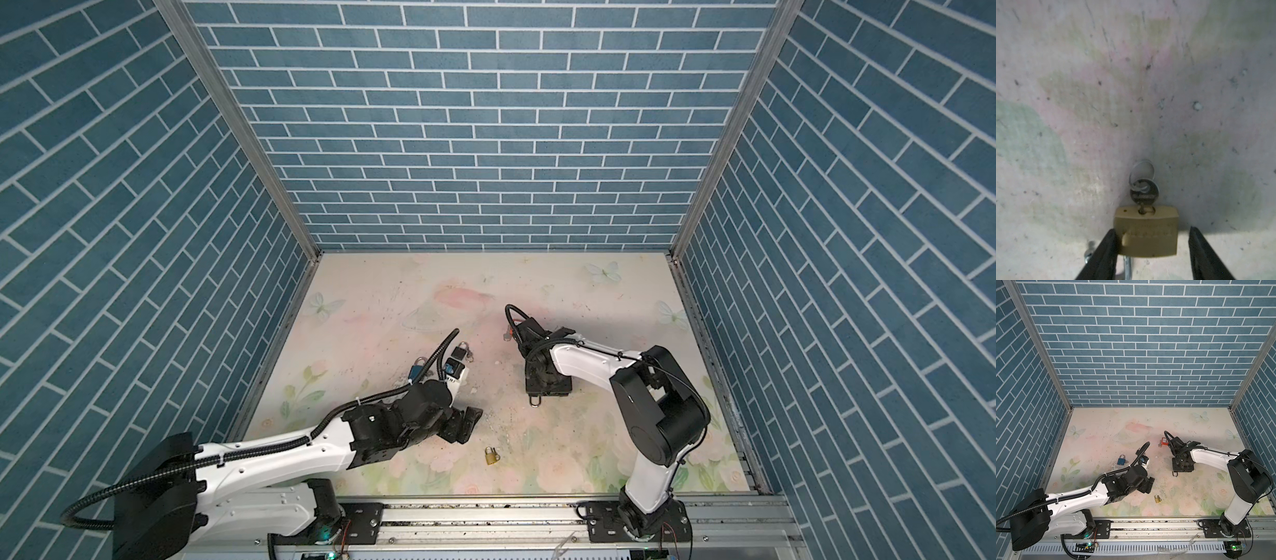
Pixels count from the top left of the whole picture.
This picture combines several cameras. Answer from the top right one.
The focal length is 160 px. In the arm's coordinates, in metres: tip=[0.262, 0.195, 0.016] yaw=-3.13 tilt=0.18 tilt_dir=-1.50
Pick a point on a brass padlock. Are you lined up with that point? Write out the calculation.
Brass padlock: at (1146, 233)
Spot straight below the gripper: (1150, 236)
Error right in the image ≈ -0.001 m
Error up in the image ≈ 0.010 m
Image right, in the arm's axes = (cos(yaw), sin(yaw)) = (cos(-3.13), sin(-3.13)) = (-1.000, -0.012)
Image up, in the arm's axes = (-sin(yaw), cos(yaw)) = (0.012, -1.000)
Move = error right × image right + error up × image up = -0.001 × (-1.000, -0.012) + 0.010 × (0.012, -1.000) = (0.001, -0.010) m
Target = tip + move = (0.262, 0.195) + (0.001, -0.010) = (0.263, 0.185) m
Distance to move = √(0.001² + (-0.010)²) = 0.010 m
Lined up (within 0.02 m)? 0.010 < 0.02, so yes
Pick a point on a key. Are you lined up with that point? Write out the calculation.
Key: at (1144, 191)
Spot straight below the gripper: (1150, 236)
Error right in the image ≈ -0.003 m
Error up in the image ≈ 0.028 m
Image right, in the arm's axes = (cos(yaw), sin(yaw)) = (cos(-3.13), sin(-3.13)) = (-1.000, -0.012)
Image up, in the arm's axes = (-sin(yaw), cos(yaw)) = (0.012, -1.000)
Move = error right × image right + error up × image up = -0.003 × (-1.000, -0.012) + 0.028 × (0.012, -1.000) = (0.003, -0.028) m
Target = tip + move = (0.262, 0.195) + (0.003, -0.028) = (0.265, 0.167) m
Distance to move = √(0.003² + (-0.028)²) = 0.028 m
Lined up (within 0.02 m)? 0.028 ≥ 0.02, so no
